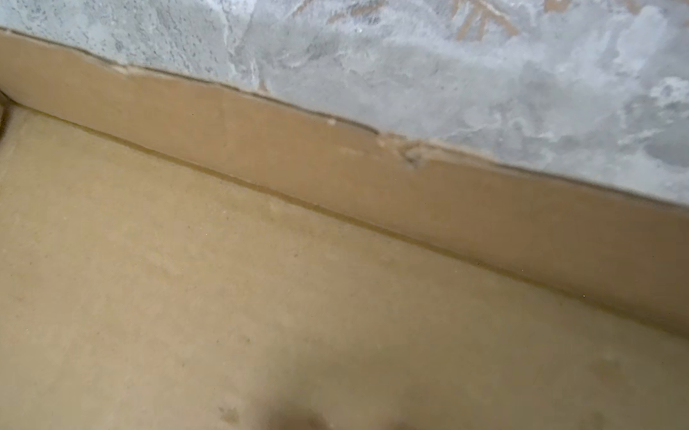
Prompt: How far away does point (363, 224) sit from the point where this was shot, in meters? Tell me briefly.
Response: Looking through the camera, point (363, 224) is about 0.118 m away.

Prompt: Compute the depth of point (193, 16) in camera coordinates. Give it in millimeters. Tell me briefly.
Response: The distance from the camera to point (193, 16) is 145 mm.

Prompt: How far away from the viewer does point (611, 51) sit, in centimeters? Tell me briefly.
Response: From the lens, point (611, 51) is about 12.2 cm away.

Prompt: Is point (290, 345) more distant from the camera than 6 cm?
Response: yes

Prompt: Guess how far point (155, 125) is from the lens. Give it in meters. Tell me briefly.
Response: Measured from the camera, point (155, 125) is 0.112 m away.

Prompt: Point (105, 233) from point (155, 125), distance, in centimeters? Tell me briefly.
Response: The Euclidean distance from point (105, 233) to point (155, 125) measures 4.6 cm.

